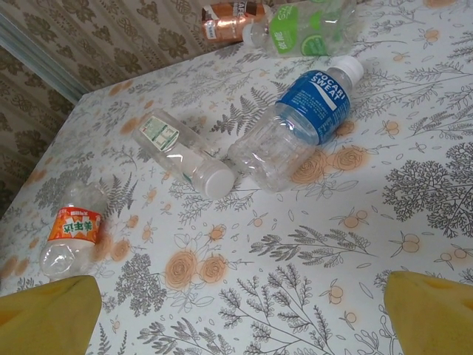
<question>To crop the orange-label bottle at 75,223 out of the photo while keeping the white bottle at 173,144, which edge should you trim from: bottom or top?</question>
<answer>bottom</answer>
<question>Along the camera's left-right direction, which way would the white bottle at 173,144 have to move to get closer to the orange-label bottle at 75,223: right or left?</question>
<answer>left</answer>
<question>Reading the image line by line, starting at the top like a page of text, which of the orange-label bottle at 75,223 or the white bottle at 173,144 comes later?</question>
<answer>the orange-label bottle</answer>
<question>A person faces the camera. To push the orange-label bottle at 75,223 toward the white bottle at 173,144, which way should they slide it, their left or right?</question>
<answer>left</answer>
